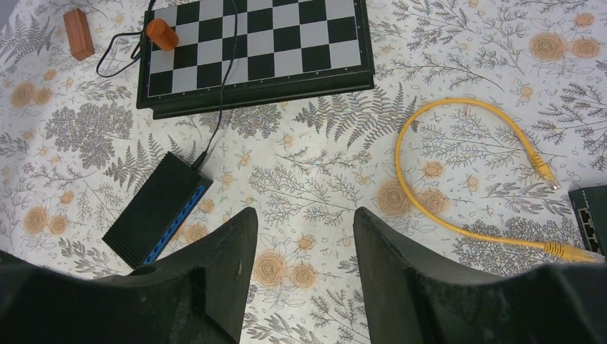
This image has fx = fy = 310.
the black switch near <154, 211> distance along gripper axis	13.0 cm
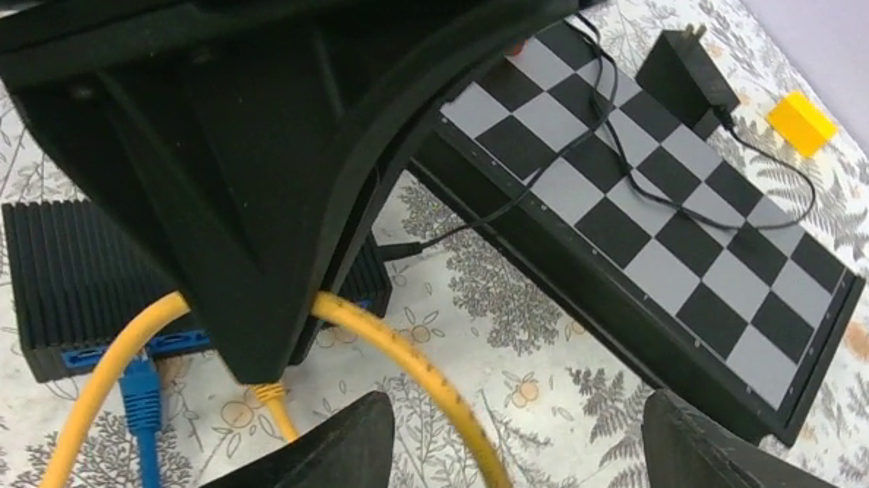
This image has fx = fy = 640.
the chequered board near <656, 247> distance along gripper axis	17.6 cm
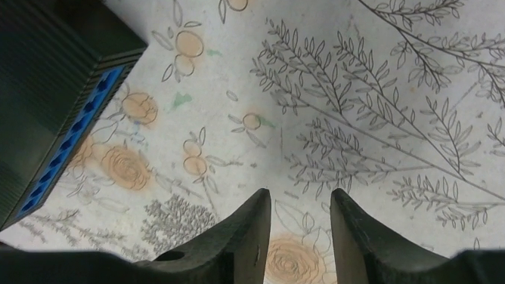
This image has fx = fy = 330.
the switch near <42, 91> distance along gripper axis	2.4 cm
